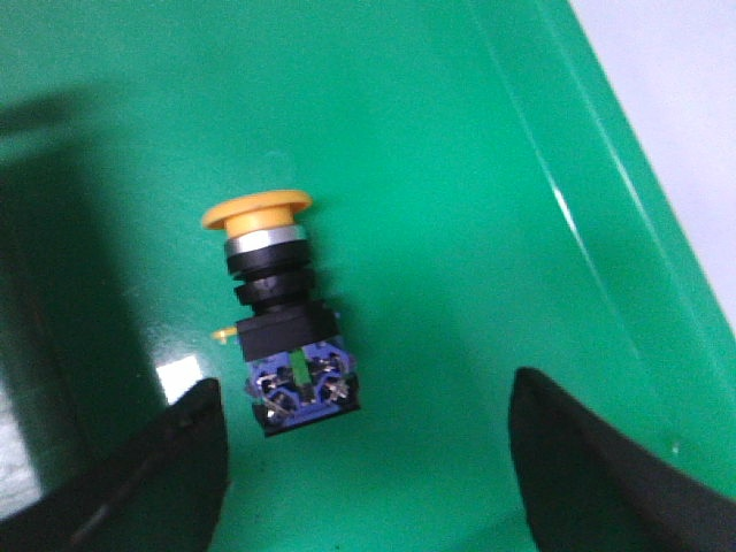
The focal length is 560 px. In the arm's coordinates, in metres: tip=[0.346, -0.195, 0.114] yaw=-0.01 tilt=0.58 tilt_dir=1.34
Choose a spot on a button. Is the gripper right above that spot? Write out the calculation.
Button: pixel (282, 334)
Spot straight below the gripper: (344, 402)
Error right in the picture ≈ -0.021 m
Error up in the picture ≈ 0.024 m
Picture right, in the arm's axes = (cos(yaw), sin(yaw)) = (cos(-0.01), sin(-0.01)) = (1.000, -0.010)
Picture up, in the arm's axes = (-sin(yaw), cos(yaw)) = (0.010, 1.000)
Move = error right * picture right + error up * picture up = -0.021 * (1.000, -0.010) + 0.024 * (0.010, 1.000) = (-0.021, 0.024) m
Goal = tip + move = (0.346, -0.195) + (-0.021, 0.024) = (0.325, -0.171) m
Distance to move = sqrt((-0.021)^2 + 0.024^2) = 0.032 m
Lined up (within 0.02 m)? 0.032 >= 0.02, so no
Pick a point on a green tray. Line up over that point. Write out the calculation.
Green tray: pixel (460, 173)
Spot straight below the gripper: (344, 402)
Error right in the picture ≈ 0.054 m
Error up in the picture ≈ 0.095 m
Picture right, in the arm's axes = (cos(yaw), sin(yaw)) = (cos(-0.01), sin(-0.01)) = (1.000, -0.010)
Picture up, in the arm's axes = (-sin(yaw), cos(yaw)) = (0.010, 1.000)
Move = error right * picture right + error up * picture up = 0.054 * (1.000, -0.010) + 0.095 * (0.010, 1.000) = (0.055, 0.094) m
Goal = tip + move = (0.346, -0.195) + (0.055, 0.094) = (0.401, -0.101) m
Distance to move = sqrt(0.055^2 + 0.094^2) = 0.109 m
Lined up already (within 0.02 m)? 0.109 >= 0.02, so no
